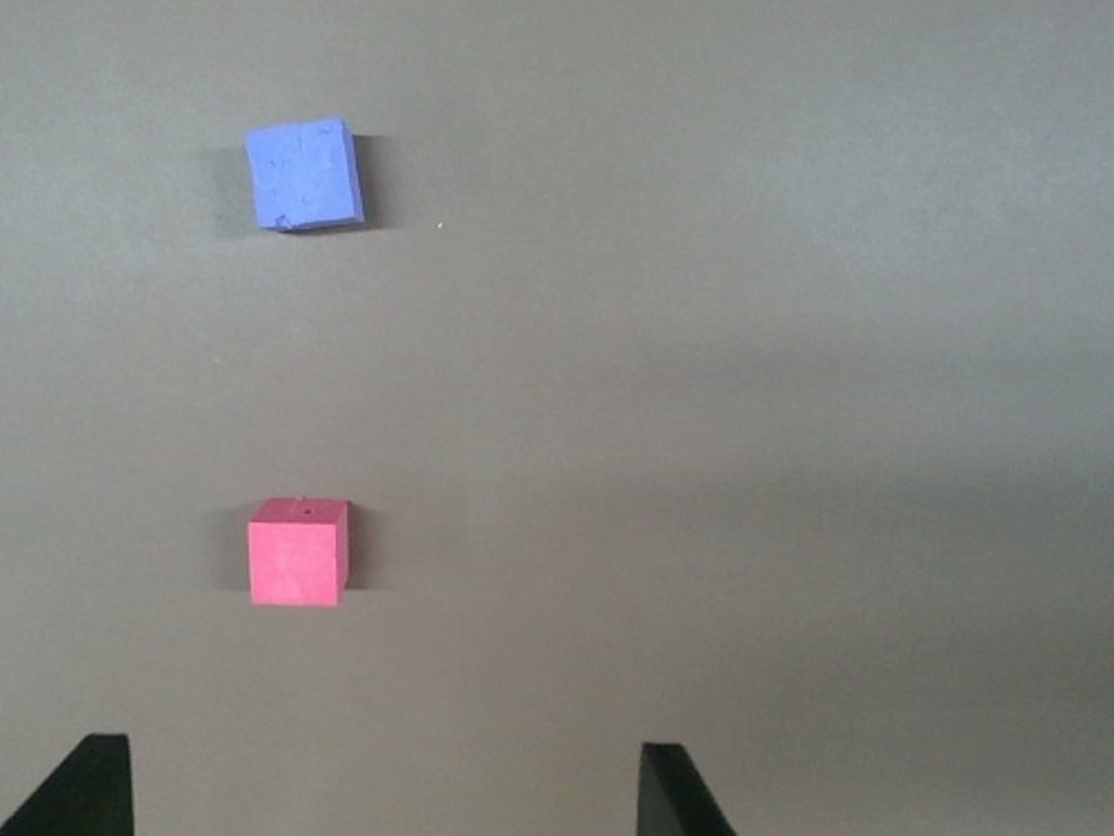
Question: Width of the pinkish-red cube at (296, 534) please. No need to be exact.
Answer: My estimate is 0.07 m.

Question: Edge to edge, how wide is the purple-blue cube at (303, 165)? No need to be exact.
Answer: Something like 0.06 m.

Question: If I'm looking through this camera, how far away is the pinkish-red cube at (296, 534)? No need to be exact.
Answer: Somewhere near 0.58 m.

